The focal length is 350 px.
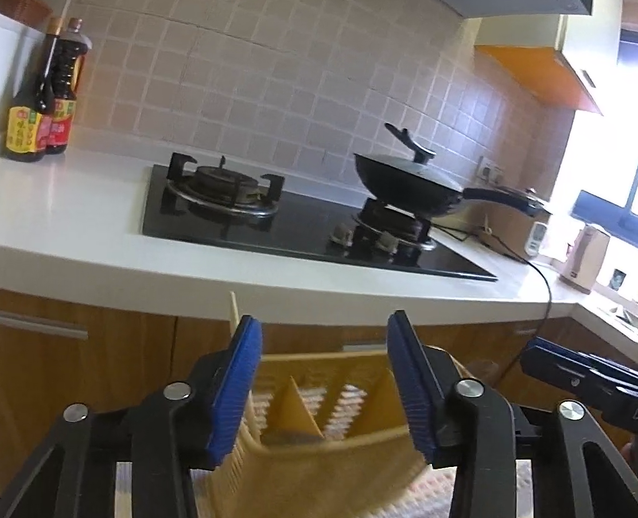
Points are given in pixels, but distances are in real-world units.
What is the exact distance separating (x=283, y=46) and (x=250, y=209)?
51.5 cm

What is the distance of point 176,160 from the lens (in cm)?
59.2

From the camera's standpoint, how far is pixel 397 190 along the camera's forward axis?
0.740 metres

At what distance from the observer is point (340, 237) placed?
0.572 m

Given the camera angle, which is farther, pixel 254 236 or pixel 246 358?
pixel 254 236

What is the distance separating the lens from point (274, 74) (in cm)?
83.2

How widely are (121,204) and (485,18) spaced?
51.38 inches

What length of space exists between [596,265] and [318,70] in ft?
3.870

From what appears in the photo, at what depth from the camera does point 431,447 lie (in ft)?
0.215

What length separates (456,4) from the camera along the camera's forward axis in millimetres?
884

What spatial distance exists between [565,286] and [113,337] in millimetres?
1260

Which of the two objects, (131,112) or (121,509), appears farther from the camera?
(131,112)

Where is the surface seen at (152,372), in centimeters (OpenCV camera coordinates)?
(-20.2, 14.1, 38.3)

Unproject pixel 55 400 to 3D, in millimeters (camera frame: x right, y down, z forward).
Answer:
(-350, 196, 347)

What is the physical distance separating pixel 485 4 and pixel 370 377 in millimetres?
1139

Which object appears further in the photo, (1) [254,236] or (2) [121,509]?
(1) [254,236]

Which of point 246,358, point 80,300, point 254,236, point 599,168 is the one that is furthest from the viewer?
point 599,168

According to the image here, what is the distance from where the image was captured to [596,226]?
98.8cm

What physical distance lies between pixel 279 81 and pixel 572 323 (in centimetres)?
110.2

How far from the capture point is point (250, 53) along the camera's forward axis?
0.781 meters

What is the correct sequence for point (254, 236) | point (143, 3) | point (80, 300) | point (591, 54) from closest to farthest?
point (80, 300)
point (254, 236)
point (143, 3)
point (591, 54)

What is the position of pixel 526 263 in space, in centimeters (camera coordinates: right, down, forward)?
(73.6, 2.7, 110.4)

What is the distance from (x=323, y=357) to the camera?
9.30 inches
